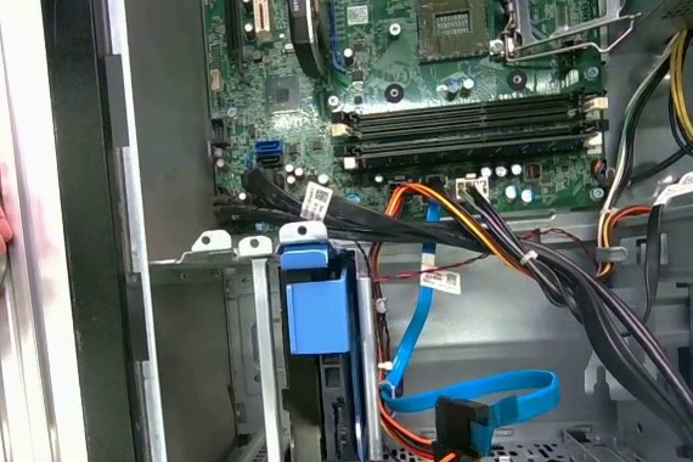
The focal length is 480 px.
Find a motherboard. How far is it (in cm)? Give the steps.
Location: (362, 97)
Edge pixels: (210, 106), (604, 106)
Apparent size = 604 - 210 = 394 px
True size ≈ 23.9 cm
Depth = focal length * true size / apparent size = 480 * 23.9 / 394 = 29.1 cm
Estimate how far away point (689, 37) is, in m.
0.27
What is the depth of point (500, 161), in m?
0.29
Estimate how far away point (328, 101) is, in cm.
30.4
